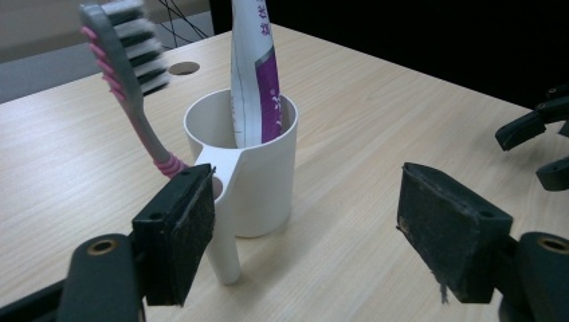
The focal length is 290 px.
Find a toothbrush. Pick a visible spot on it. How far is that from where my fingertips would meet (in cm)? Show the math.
Where the fingertips would meet: at (309, 180), depth ≈ 11.4 cm
Toothbrush: at (125, 46), depth ≈ 8.3 cm
Ahead = object depth - fingertip depth = 8.3 - 11.4 = -3.1 cm
Right of the fingertips ≈ -5.5 cm
Down from the fingertips ≈ -4.0 cm
Straight-line distance = √(ahead² + right² + down²) = √((-3.1)² + (-5.5)² + (-4.0)²) = 7.5 cm
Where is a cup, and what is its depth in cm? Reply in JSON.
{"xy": [254, 175], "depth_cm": 18.6}
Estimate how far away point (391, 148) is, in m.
0.325
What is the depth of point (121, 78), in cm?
8.5
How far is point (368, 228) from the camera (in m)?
0.246
